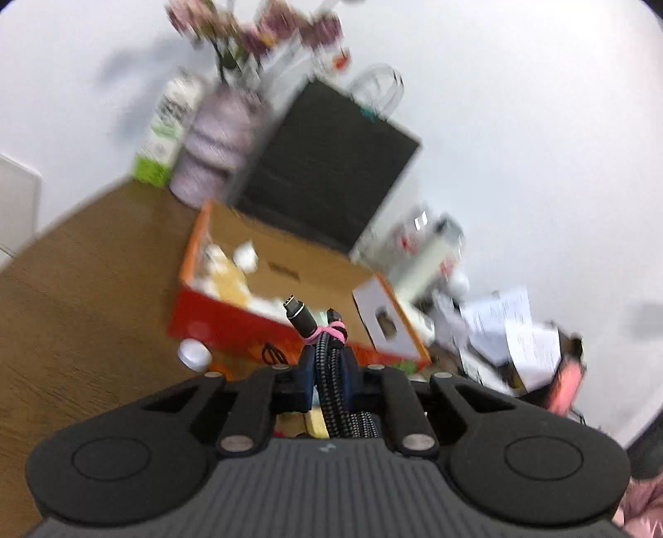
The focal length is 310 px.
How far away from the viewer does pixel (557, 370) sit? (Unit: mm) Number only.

495

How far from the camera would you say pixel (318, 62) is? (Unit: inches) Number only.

20.8

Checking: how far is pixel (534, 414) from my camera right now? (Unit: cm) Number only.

6.1

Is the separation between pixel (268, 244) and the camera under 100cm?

Yep

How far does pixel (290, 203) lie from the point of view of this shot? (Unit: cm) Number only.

57.5

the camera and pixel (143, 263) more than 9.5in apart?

Yep

